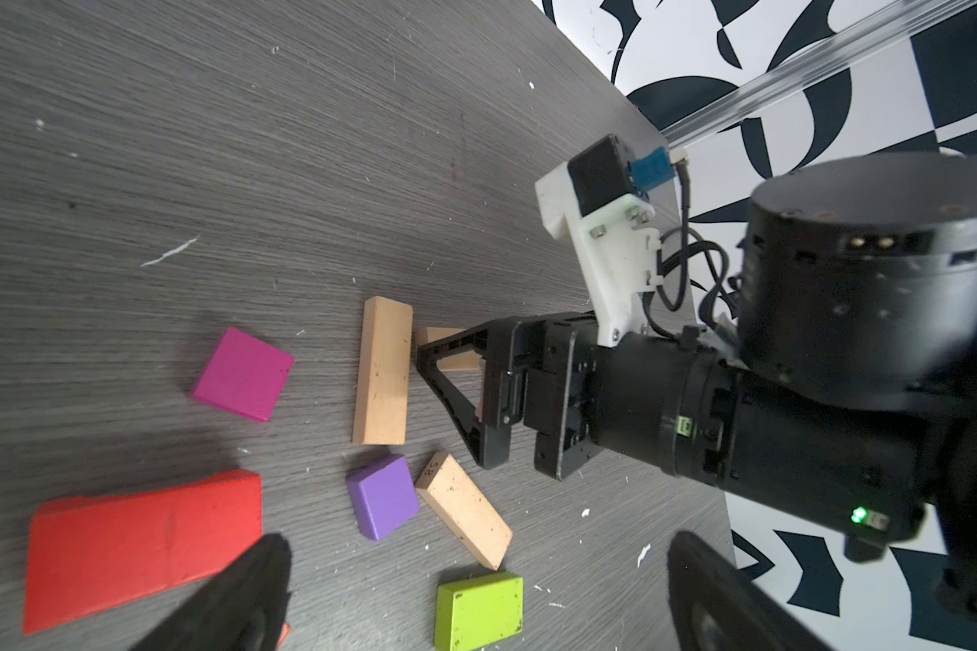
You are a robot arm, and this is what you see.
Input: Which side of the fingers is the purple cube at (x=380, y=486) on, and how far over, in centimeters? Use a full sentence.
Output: Centering the tool tip on the purple cube at (x=380, y=486) calls for a sideways translation of 4.7 centimeters left.
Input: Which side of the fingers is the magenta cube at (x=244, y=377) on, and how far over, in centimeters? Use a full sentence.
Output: Centering the tool tip on the magenta cube at (x=244, y=377) calls for a sideways translation of 9.6 centimeters left.
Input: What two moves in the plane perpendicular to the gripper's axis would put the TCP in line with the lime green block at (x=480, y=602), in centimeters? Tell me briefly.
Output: It's 0.5 centimeters right and 14.9 centimeters down.
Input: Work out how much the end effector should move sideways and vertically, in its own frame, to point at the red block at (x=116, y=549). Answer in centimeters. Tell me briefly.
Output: You'd move 11.1 centimeters left and 2.3 centimeters down.
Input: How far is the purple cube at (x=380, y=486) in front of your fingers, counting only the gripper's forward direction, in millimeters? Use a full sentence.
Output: The purple cube at (x=380, y=486) lies ahead of the gripper tips, along the gripper axis, by 85 millimeters.
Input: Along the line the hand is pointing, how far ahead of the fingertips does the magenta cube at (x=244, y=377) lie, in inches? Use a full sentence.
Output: Ignoring sideways offset, the magenta cube at (x=244, y=377) is ahead of the fingertips along the tool axis by 3.2 inches.
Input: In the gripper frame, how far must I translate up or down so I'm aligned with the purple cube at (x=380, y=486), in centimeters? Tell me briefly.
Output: It's 6.8 centimeters down in the gripper's frame.
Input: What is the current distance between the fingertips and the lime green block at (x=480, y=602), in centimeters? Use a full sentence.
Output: The Euclidean distance from the gripper fingertips to the lime green block at (x=480, y=602) is 16.9 centimeters.
